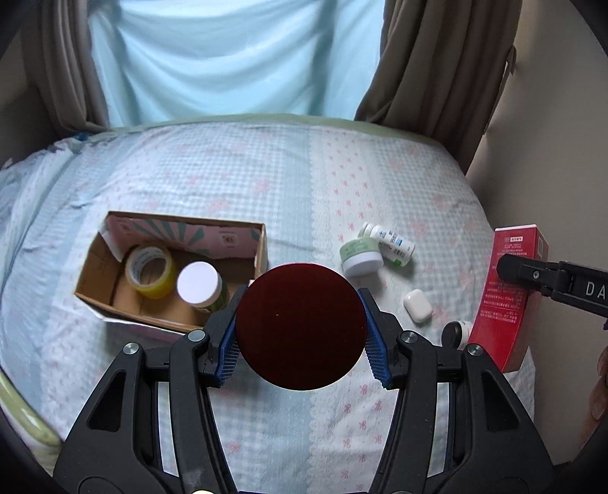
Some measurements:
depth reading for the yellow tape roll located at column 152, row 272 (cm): 36.1
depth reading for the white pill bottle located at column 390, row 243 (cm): 39.2
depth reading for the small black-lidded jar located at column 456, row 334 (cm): 29.1
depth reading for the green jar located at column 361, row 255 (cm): 35.5
